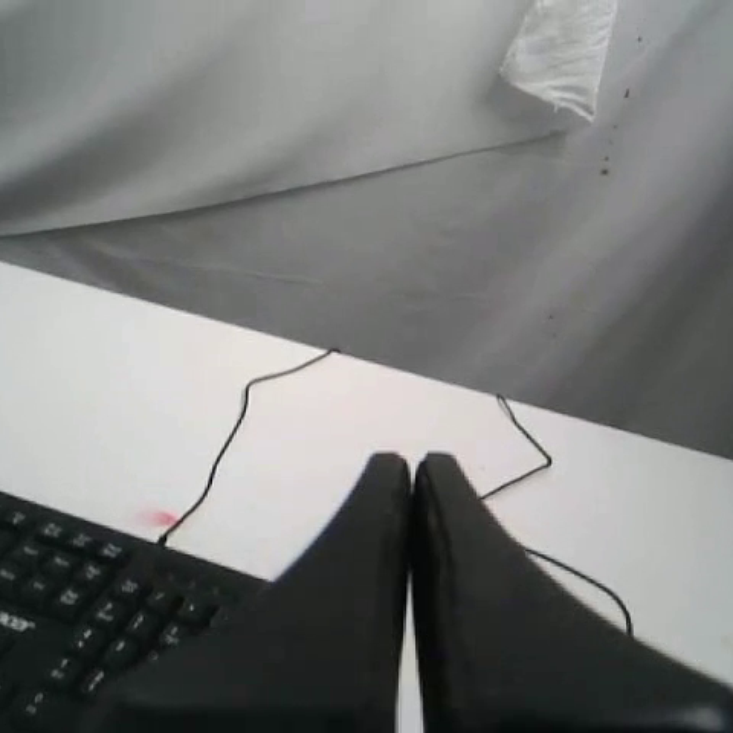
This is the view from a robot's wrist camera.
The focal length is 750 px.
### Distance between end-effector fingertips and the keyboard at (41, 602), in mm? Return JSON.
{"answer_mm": 357}

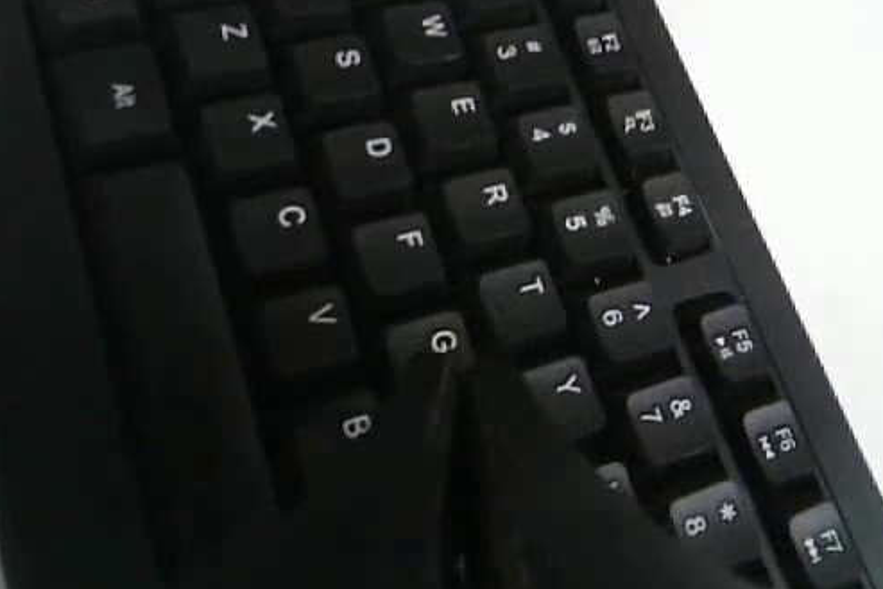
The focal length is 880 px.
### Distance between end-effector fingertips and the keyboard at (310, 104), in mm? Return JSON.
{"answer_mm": 75}

